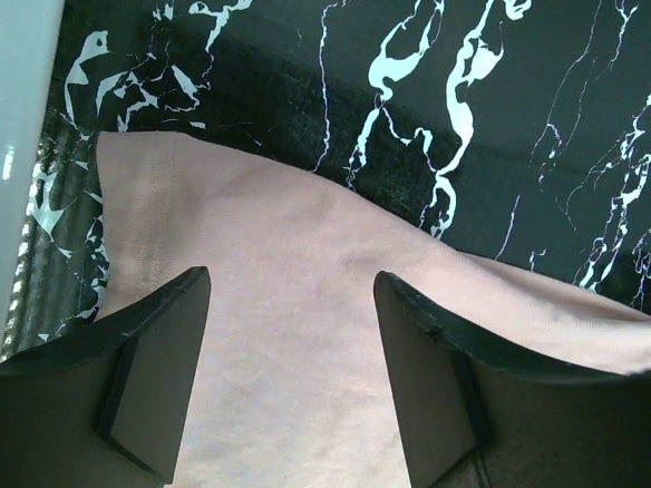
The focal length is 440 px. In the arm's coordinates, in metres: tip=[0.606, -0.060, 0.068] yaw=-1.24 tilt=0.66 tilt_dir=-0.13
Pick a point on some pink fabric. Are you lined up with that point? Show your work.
Pink fabric: pixel (292, 403)
Where the gripper would land if it went straight down: (259, 242)
Offset right in the picture ≈ 0.019 m
Offset up in the picture ≈ -0.092 m
Picture right, in the arm's axes = (cos(yaw), sin(yaw)) = (cos(-1.24), sin(-1.24)) = (0.325, -0.946)
Picture up, in the arm's axes = (-sin(yaw), cos(yaw)) = (0.946, 0.325)
Move = offset right × picture right + offset up × picture up = 0.019 × (0.325, -0.946) + (-0.092) × (0.946, 0.325) = (-0.081, -0.048) m
Goal = tip + move = (0.606, -0.060) + (-0.081, -0.048) = (0.525, -0.108) m
Distance to move = √((-0.081)² + (-0.048)²) = 0.094 m
Lined up (within 0.02 m)? 0.094 ≥ 0.02, so no
